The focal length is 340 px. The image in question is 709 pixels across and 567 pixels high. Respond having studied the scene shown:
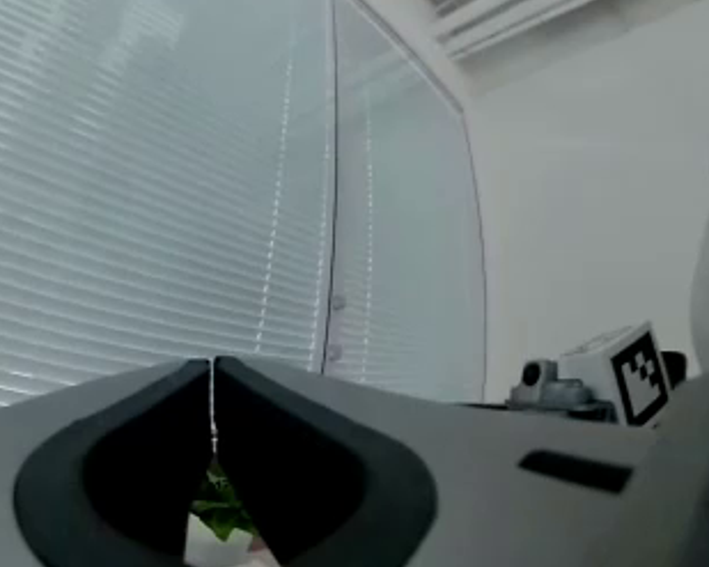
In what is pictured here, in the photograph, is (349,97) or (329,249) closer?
(329,249)

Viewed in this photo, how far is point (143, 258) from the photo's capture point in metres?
0.468

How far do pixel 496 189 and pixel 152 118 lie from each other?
1835mm

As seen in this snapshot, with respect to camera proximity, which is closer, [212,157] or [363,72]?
[212,157]

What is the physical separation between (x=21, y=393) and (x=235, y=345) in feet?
1.174

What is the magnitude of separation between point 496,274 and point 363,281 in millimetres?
1099

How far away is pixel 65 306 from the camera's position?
1.216 ft

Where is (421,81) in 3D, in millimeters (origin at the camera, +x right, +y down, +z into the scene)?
(356, -881, 1476)

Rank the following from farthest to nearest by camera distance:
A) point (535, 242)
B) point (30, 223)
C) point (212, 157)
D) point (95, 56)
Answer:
1. point (535, 242)
2. point (212, 157)
3. point (95, 56)
4. point (30, 223)

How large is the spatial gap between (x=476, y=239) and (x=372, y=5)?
1132 millimetres

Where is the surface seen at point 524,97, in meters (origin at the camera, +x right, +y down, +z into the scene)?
(1.073, -1.009, 1.936)

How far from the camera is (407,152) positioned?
48.42 inches

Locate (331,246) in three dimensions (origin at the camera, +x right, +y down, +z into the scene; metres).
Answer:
(-0.052, -0.086, 0.840)

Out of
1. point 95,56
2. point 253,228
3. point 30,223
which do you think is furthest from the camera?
point 253,228

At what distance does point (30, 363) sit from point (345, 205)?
763 mm

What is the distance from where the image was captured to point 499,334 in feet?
5.707

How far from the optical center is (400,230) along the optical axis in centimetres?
111.8

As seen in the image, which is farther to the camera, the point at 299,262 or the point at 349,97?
the point at 349,97

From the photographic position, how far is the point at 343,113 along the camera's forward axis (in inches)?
36.90

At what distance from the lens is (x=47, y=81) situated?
12.55 inches

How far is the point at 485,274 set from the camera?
1752 mm

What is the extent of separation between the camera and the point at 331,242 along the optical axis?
2.761ft

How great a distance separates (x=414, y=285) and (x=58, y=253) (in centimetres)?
99.0
